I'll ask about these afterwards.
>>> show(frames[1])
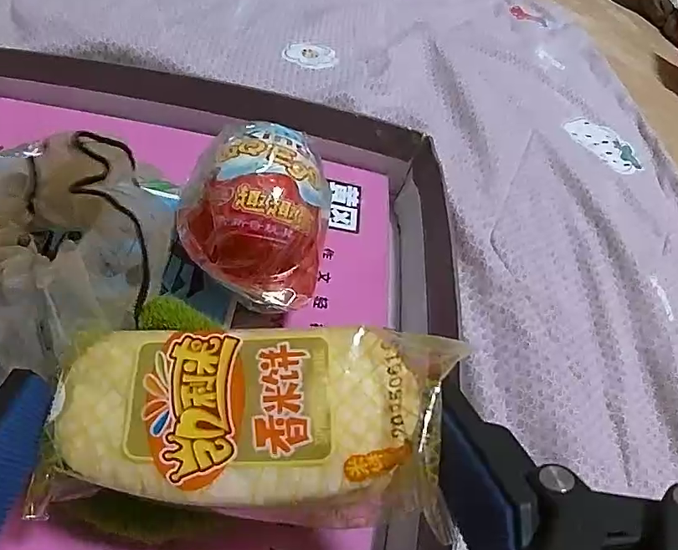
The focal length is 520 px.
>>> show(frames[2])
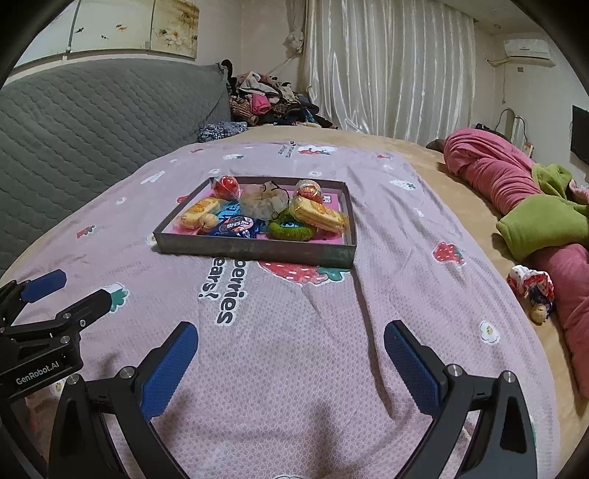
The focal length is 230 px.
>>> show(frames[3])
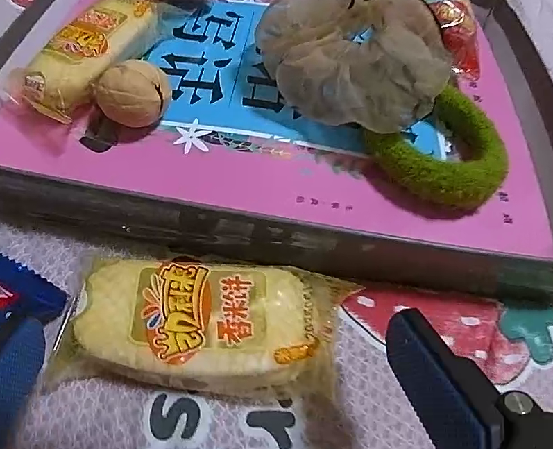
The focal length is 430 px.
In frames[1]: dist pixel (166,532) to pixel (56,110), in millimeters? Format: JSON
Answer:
{"value_mm": 218}
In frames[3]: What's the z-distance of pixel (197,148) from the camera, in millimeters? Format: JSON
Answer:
{"value_mm": 184}
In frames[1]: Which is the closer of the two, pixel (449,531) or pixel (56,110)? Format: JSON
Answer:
{"value": "pixel (449,531)"}
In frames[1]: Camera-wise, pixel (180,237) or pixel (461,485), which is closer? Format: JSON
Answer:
{"value": "pixel (461,485)"}
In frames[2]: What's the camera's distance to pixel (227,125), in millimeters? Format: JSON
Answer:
{"value_mm": 1262}
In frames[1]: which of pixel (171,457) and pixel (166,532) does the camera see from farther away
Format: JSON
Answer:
{"value": "pixel (166,532)"}
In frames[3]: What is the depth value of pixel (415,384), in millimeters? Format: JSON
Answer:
{"value_mm": 104}
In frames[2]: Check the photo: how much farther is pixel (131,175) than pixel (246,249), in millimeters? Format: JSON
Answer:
{"value_mm": 297}
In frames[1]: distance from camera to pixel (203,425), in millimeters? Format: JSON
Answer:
{"value_mm": 97}
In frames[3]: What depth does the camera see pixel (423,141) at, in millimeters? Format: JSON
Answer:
{"value_mm": 206}
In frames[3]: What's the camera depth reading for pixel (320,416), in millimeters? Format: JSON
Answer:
{"value_mm": 133}
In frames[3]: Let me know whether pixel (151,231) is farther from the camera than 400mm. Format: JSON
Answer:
{"value": false}
